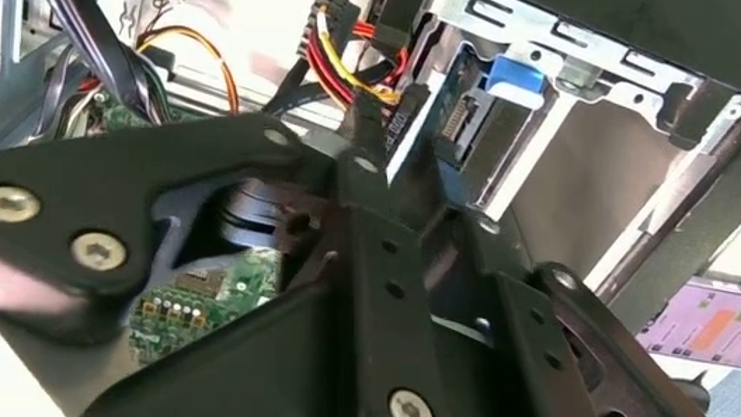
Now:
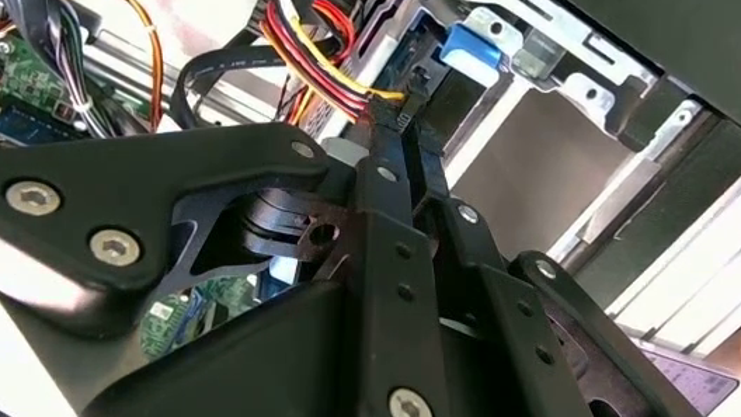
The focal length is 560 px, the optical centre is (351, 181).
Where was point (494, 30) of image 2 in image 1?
[534, 57]
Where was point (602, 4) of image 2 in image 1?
[634, 29]
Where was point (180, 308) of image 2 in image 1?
hidden
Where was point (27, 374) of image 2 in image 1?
on the gripper
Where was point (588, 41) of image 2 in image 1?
[626, 58]
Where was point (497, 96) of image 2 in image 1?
[545, 110]
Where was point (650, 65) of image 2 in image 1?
[691, 72]
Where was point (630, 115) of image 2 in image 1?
[680, 114]
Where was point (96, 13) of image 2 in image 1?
[170, 52]
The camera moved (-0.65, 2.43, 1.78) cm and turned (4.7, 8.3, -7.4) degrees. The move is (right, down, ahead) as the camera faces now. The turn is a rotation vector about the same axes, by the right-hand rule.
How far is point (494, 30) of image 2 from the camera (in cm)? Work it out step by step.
Same point in image 1: (534, 57)
Lens distortion: small
With the camera's turn undone = (534, 57) rotated by (-4.7, -8.3, 7.4) degrees = (457, 126)
Disparity in y = 126 - 30 = 96 px
Pixels from centre = 126 - 181 = -55 px
Depth = (focal length * move down - pixels from centre * move ahead) / disparity = (560 * 2.43 - (-55) * 1.78) / 96 = (1360.8 - (-97.9)) / 96 = 1458.7 / 96 = 15.2 cm
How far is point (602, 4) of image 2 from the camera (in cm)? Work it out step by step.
Same point in image 1: (634, 29)
Lens distortion: small
With the camera's turn undone = (634, 29) rotated by (-4.7, -8.3, 7.4) degrees = (548, 114)
Disparity in y = 114 - 4 = 110 px
Pixels from centre = 114 - 181 = -67 px
Depth = (focal length * move down - pixels from centre * move ahead) / disparity = (560 * 2.43 - (-67) * 1.78) / 110 = (1360.8 - (-119.26)) / 110 = 1480.06 / 110 = 13.5 cm
